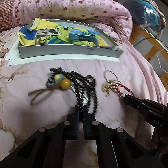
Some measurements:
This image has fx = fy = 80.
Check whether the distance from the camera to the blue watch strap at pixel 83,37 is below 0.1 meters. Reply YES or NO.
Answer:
NO.
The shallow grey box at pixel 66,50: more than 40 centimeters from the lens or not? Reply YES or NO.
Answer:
NO.
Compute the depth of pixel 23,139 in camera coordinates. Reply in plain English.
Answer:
The z-distance from the camera to pixel 23,139 is 6.3 centimeters.
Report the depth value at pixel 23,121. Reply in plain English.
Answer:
The camera sees pixel 23,121 at a depth of 7.9 centimeters.
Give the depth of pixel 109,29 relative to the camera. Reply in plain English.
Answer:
Along the camera's viewing axis, pixel 109,29 is 38.5 centimeters out.
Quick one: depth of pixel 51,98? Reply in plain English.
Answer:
Pixel 51,98 sits 11.8 centimeters from the camera.
